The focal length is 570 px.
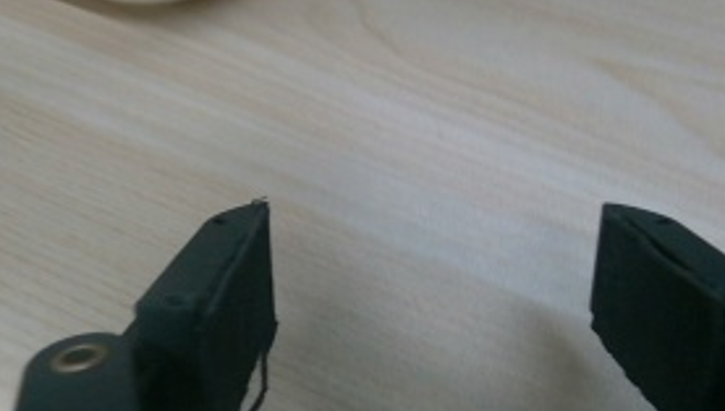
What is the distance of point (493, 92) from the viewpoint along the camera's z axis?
0.463 feet

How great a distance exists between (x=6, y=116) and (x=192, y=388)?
0.110 meters

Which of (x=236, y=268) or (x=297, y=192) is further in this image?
(x=297, y=192)

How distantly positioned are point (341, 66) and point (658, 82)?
8.1 cm

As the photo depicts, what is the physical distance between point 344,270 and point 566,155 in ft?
0.192

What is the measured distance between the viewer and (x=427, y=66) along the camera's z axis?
0.478 feet

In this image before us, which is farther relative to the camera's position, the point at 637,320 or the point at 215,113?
the point at 215,113

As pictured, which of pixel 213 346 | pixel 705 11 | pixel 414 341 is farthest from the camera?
pixel 705 11

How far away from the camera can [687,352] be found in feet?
0.230

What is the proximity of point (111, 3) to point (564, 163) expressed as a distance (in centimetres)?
12.9

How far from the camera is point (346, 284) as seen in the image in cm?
11.8

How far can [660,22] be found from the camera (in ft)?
0.497

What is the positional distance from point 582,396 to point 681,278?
0.141 ft

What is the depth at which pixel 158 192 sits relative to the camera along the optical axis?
5.12 inches

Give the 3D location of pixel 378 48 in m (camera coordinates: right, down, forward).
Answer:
(0.004, -0.041, 0.149)

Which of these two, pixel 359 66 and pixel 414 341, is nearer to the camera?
pixel 414 341

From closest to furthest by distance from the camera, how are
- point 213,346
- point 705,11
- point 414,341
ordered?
point 213,346, point 414,341, point 705,11

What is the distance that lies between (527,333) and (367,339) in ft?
0.103

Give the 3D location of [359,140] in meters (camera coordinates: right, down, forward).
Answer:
(0.000, -0.016, 0.135)

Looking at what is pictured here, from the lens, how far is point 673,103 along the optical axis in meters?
0.138

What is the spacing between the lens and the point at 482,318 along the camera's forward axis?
0.371 feet

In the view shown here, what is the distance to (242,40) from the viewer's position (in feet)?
0.499

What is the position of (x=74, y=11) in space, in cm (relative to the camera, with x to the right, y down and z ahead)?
(-7.9, -5.4, 15.9)
